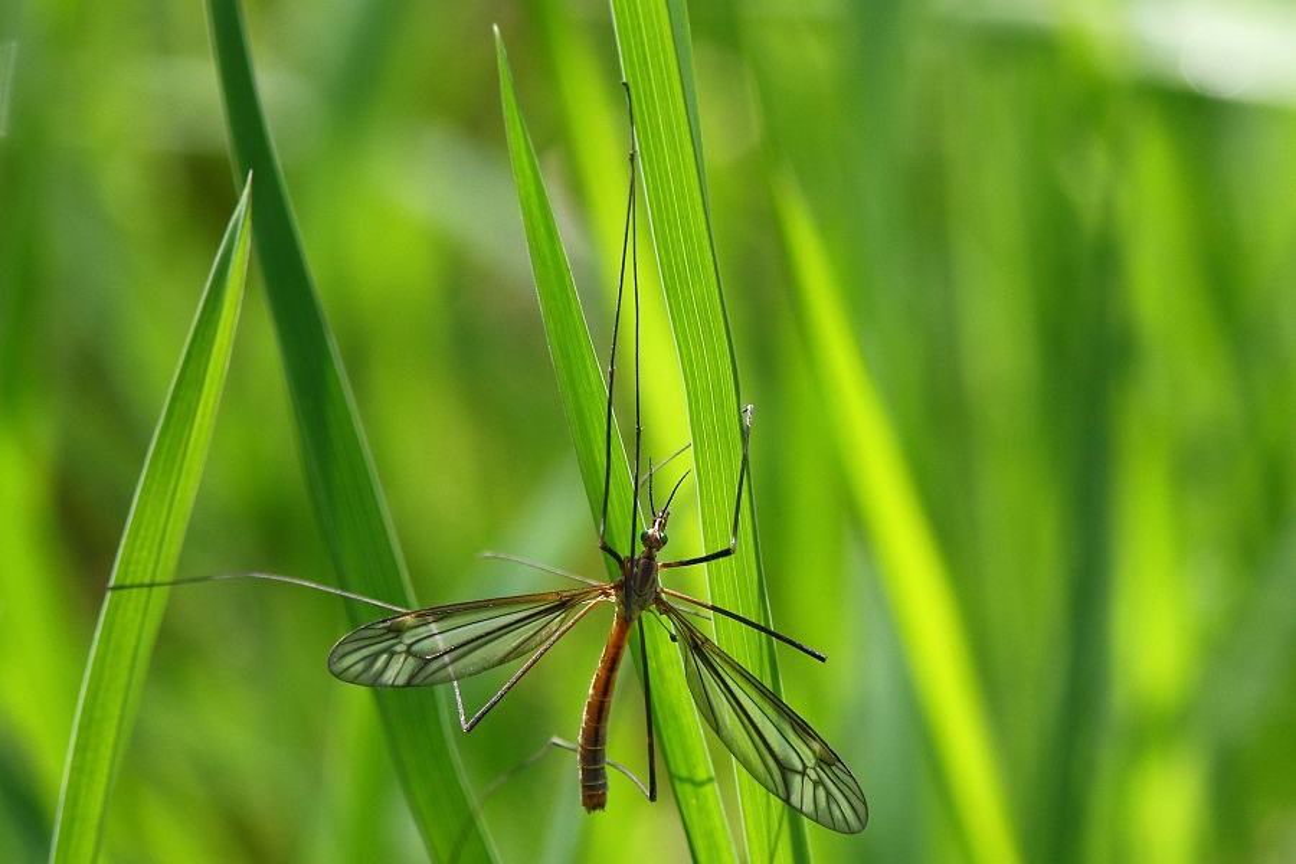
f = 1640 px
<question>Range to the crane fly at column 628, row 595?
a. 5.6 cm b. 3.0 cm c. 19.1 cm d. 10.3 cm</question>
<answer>d. 10.3 cm</answer>
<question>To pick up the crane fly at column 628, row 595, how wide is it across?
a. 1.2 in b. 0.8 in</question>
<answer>a. 1.2 in</answer>
